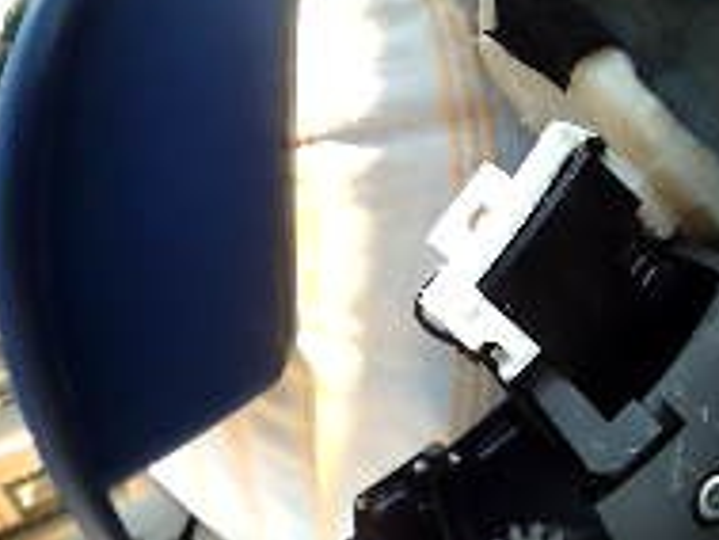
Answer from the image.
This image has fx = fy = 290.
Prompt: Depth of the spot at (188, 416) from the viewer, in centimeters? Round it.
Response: Approximately 7 cm

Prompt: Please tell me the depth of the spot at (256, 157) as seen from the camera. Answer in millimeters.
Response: Approximately 88 mm

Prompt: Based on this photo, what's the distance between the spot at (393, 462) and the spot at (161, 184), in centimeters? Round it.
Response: Approximately 13 cm

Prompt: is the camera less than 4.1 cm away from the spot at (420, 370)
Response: No

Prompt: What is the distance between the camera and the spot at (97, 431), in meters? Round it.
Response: Approximately 0.04 m

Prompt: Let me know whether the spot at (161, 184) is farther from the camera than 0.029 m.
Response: Yes

